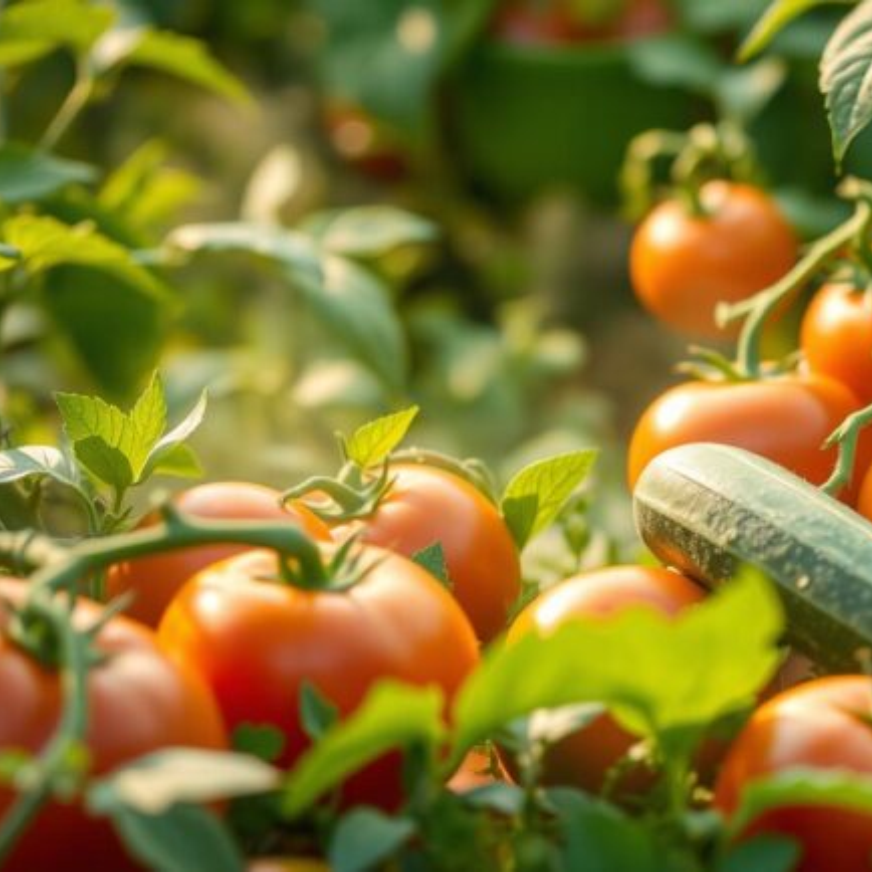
Looking through the camera, the tomato at (318, 647) is about 632 millimetres away.
The distance between the lens and the tomato leaf at (852, 798) is 567 millimetres.
The cucumber at (862, 597) lies at a distance from the green leaf at (635, 668) of about 116 millimetres.
The cucumber at (862, 597) and the green leaf at (635, 668) differ in depth, and the closer of them is the green leaf.
Point (798, 420) appears at a camera distance of 774 millimetres.
The estimated depth of point (702, 692) from the camera is 594 millimetres.
Point (834, 724) lies at roughly 620 millimetres from the camera.
In this image, the depth of point (840, 320) is roughly 808 millimetres.
